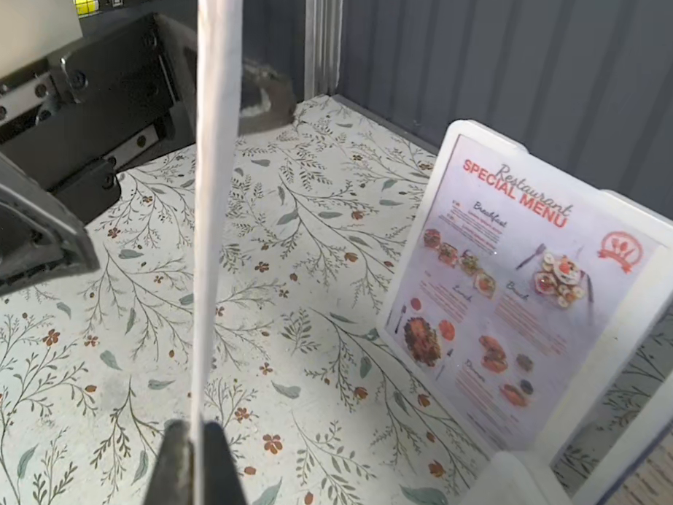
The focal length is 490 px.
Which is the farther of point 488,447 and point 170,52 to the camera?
point 488,447

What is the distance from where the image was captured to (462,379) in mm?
470

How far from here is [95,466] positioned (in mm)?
409

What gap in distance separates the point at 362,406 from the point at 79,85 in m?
0.376

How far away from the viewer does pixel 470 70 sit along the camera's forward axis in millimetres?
727

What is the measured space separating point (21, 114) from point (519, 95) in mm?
644

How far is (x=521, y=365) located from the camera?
42.5cm

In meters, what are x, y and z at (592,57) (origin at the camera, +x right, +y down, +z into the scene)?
(0.271, -0.206, 0.614)

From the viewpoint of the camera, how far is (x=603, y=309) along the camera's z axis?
373 mm

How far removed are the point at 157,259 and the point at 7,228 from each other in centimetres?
43.5

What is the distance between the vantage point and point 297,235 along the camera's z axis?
2.080 ft

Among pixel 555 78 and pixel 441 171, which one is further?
pixel 555 78

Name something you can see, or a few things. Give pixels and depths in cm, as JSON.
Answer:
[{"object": "lavender menu", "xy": [513, 288], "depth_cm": 41.6}]

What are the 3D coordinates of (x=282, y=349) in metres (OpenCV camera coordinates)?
(-0.058, 0.089, 0.513)

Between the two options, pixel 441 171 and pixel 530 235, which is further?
pixel 441 171

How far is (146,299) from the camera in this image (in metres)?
0.537

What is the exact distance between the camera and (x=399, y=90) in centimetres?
83.1

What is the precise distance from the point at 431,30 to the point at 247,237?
0.395 m
